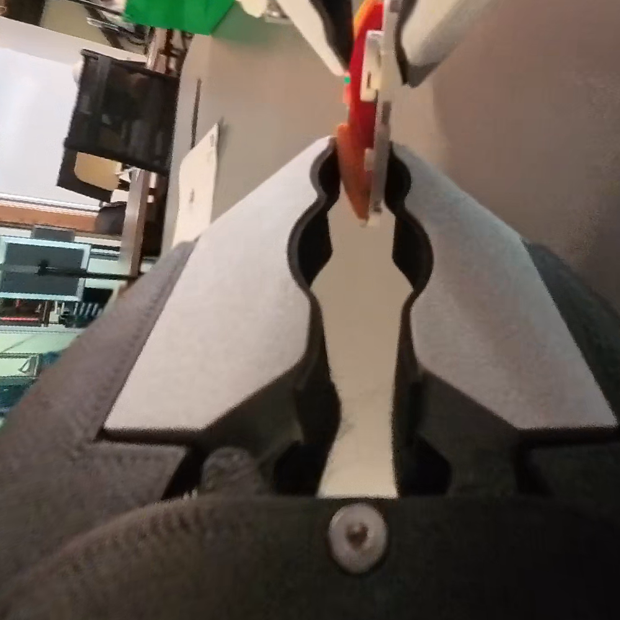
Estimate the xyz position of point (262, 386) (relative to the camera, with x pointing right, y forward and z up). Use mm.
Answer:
(-6, 74, -9)

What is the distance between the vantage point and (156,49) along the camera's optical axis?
2591 mm

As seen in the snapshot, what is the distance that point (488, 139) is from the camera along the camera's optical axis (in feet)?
0.473

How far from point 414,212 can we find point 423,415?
42 millimetres

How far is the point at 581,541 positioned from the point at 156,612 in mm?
41

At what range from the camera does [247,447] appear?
0.073 m

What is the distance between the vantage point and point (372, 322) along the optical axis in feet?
0.668

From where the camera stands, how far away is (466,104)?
0.153 m

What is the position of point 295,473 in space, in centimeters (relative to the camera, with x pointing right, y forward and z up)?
(-0.4, 22.8, -6.2)

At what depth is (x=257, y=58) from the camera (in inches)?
15.37

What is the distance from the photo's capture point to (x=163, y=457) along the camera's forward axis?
2.71 inches

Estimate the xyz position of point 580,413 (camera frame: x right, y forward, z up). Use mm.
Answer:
(36, 67, -13)

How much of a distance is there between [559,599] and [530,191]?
104 mm

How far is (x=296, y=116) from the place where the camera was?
29.8cm

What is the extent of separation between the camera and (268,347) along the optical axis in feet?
0.258

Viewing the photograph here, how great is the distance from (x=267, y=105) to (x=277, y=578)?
13.72 inches
